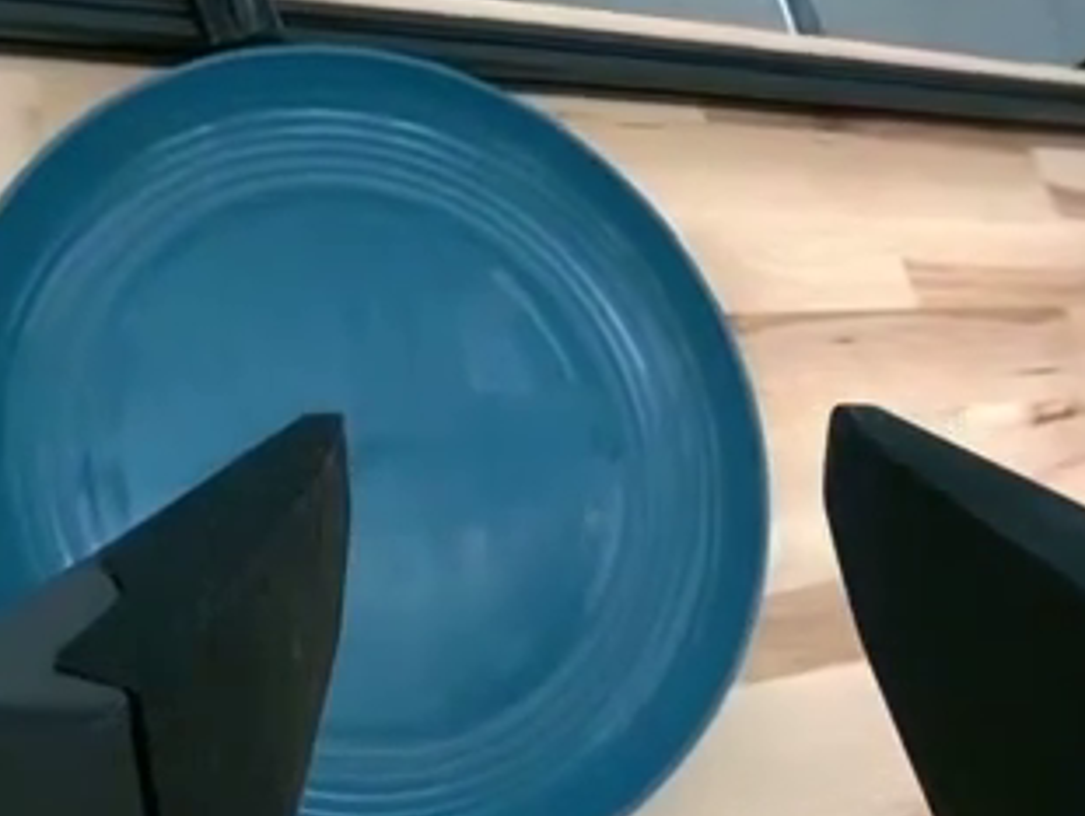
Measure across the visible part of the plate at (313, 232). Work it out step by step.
True size ~ 25.1 cm
Edges: (22, 172), (706, 725)
Apparent size = sqrt((706 - 22)**2 + (725 - 172)**2) = 880 px
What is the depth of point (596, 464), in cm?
38.1
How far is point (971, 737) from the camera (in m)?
0.081
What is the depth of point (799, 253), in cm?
46.6
